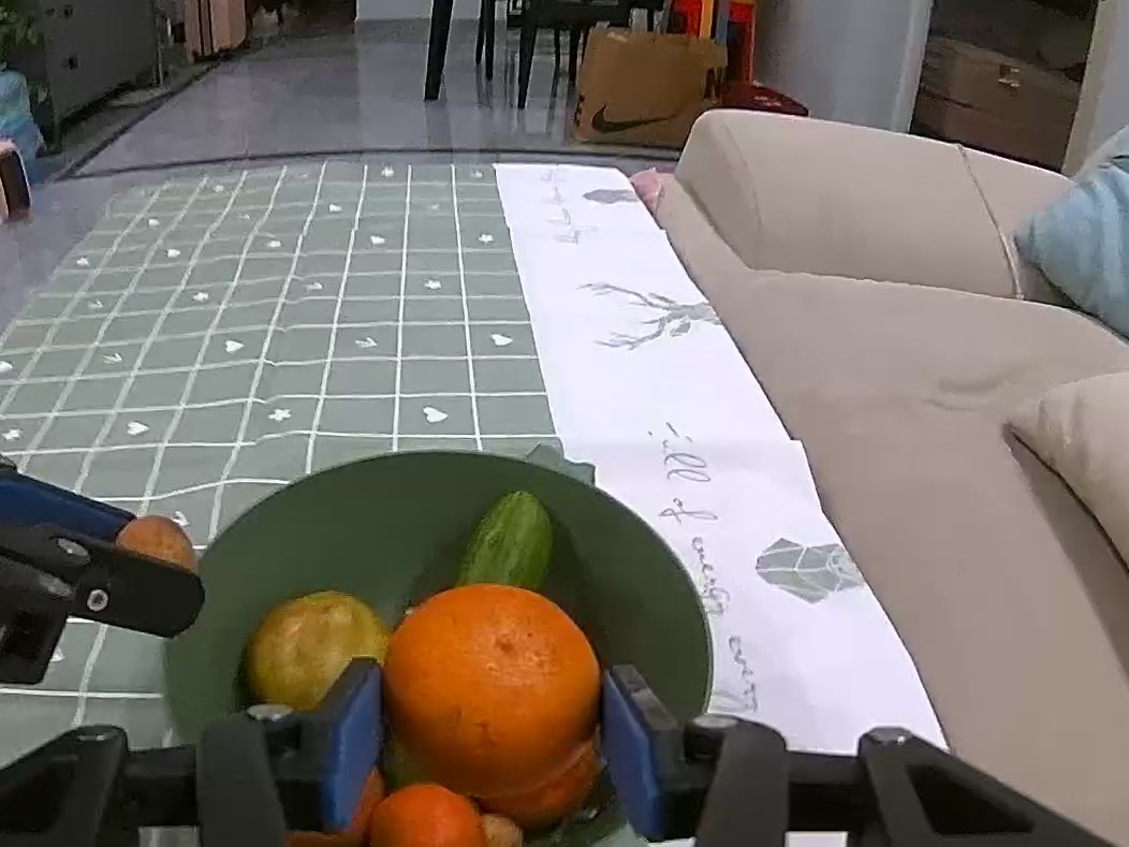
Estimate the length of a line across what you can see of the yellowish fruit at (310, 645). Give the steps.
True size: about 5.6 cm
Edges: (250, 689), (367, 605)
Size in pixels = sqrt((367 - 250)^2 + (689 - 605)^2) = 144 px
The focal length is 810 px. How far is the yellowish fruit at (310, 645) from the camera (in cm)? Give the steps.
Depth = focal length * true size / size in pixels = 810 * 5.6 / 144 = 31.5 cm
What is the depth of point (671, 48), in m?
2.13
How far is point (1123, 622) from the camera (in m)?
0.36
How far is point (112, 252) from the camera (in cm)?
70.7
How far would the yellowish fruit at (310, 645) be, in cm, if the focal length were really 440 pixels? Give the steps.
Depth = focal length * true size / size in pixels = 440 * 5.6 / 144 = 17.1 cm
